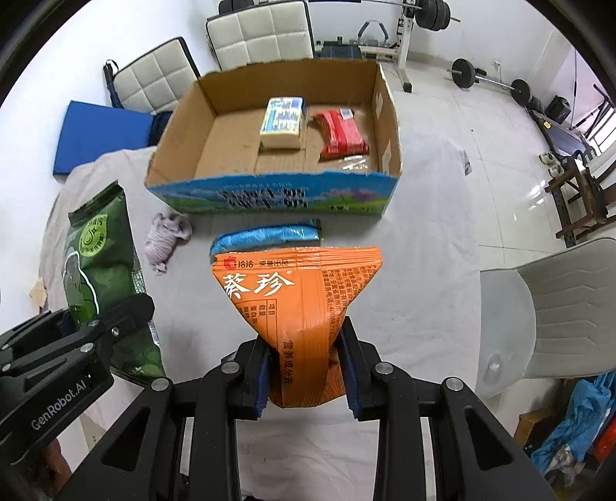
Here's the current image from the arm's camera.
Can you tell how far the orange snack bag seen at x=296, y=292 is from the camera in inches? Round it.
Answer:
The orange snack bag seen at x=296, y=292 sits about 4 inches away.
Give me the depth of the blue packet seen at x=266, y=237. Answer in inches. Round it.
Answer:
The blue packet seen at x=266, y=237 sits about 13 inches away.
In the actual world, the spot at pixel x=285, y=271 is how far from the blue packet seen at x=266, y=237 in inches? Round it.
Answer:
Somewhere around 10 inches.
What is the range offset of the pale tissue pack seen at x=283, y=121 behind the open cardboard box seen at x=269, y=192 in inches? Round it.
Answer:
Looks like 2 inches.
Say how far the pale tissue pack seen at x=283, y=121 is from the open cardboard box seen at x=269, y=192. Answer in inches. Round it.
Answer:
About 6 inches, straight-line.
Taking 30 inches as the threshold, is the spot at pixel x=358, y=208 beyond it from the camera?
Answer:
Nope
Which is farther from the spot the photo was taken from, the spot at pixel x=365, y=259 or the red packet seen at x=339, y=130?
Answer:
It's the red packet seen at x=339, y=130.
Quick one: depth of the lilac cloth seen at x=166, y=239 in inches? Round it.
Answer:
Approximately 14 inches.
